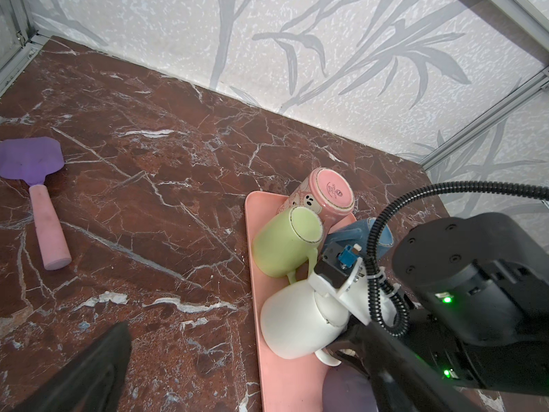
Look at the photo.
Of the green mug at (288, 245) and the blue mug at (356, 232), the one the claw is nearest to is the green mug.
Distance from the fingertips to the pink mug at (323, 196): two hundred eighty-six millimetres.
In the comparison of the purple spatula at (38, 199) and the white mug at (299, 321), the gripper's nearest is the white mug.
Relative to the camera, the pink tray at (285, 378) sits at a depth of three hundred twelve millimetres.
